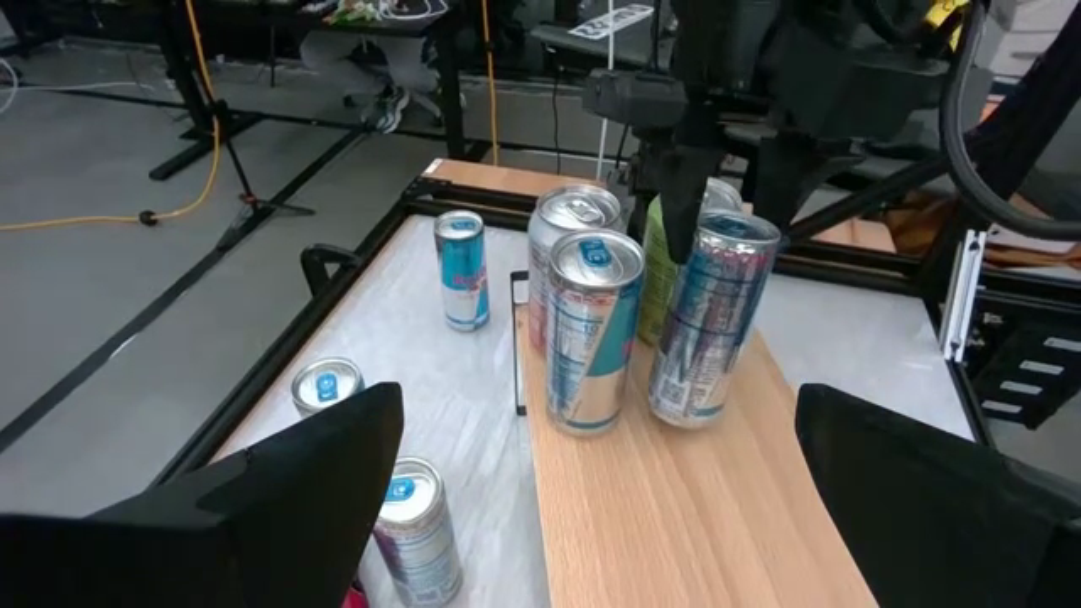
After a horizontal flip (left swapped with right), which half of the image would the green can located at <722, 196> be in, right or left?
Left.
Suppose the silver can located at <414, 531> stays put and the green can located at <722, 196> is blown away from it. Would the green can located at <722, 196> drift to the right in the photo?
Yes.
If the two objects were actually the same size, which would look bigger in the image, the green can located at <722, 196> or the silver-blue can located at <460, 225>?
The green can.
